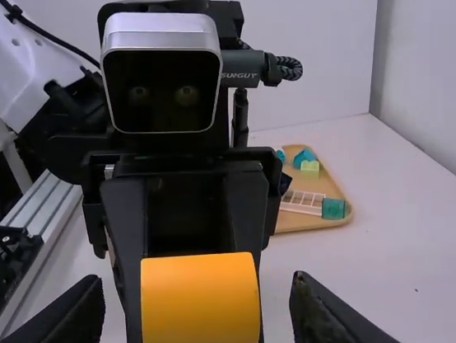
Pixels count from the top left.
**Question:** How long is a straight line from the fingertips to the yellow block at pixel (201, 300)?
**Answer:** Approximately 0.011 m

